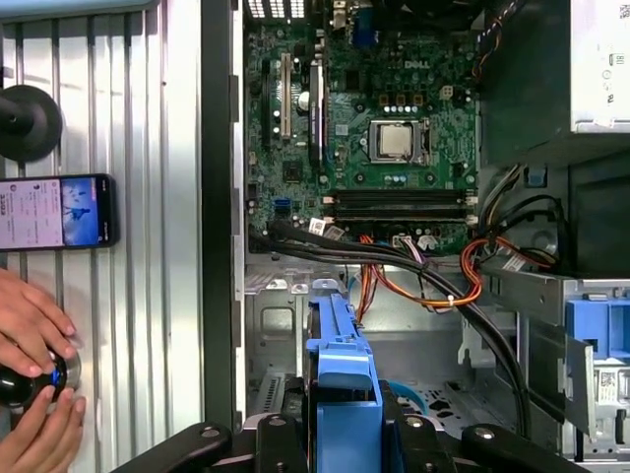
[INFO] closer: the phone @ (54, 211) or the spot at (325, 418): spot at (325, 418)
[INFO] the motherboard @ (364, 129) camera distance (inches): 16.2
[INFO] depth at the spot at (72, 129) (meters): 0.426
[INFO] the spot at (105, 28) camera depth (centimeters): 42.5
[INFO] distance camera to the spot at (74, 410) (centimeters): 41.7
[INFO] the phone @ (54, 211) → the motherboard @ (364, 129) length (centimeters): 34.4
